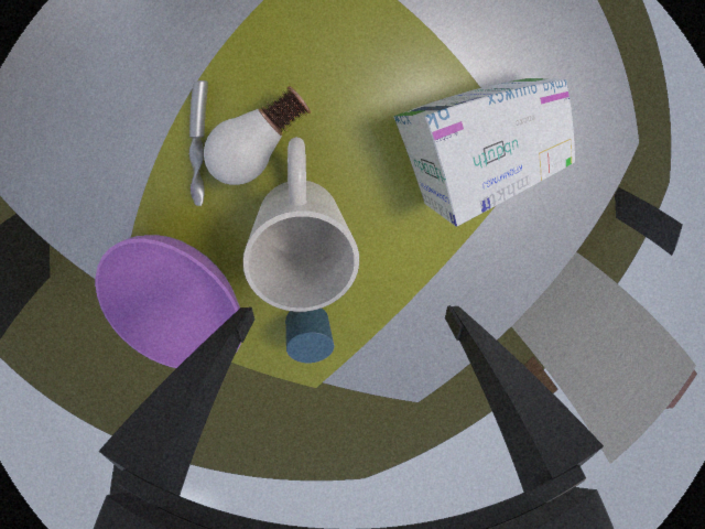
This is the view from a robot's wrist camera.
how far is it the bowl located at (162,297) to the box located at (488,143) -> 32.7 centimeters
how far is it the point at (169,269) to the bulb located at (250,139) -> 15.5 centimeters
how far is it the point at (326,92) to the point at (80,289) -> 168.2 centimeters
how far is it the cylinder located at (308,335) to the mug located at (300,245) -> 8.4 centimeters
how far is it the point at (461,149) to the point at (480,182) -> 3.2 centimeters
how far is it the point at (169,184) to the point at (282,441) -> 276.9 centimeters
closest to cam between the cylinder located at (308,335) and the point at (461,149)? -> the point at (461,149)
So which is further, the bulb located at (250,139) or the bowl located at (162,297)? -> the bowl
